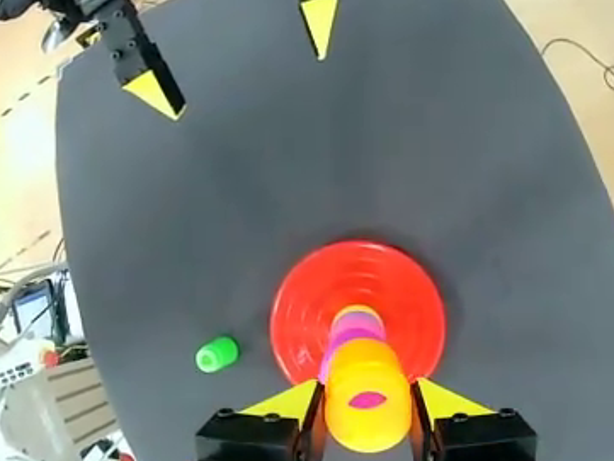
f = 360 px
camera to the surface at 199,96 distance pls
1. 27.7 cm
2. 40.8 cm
2
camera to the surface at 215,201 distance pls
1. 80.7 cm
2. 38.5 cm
2
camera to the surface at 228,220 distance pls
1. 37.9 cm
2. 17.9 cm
1
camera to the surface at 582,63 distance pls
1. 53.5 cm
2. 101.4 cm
2
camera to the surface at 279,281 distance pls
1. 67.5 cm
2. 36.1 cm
2
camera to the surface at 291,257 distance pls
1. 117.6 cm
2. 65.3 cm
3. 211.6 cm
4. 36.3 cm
4
